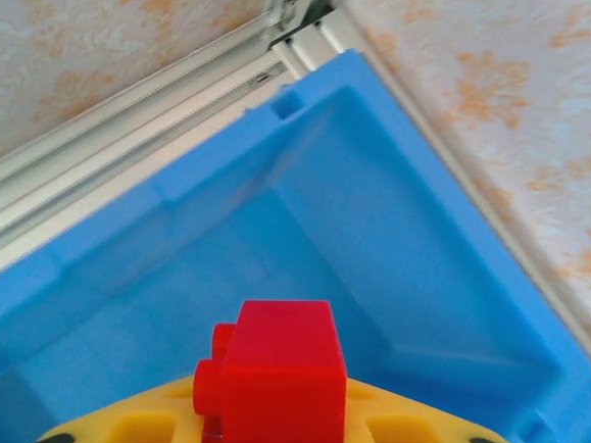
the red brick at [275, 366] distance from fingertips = 1.4 inches
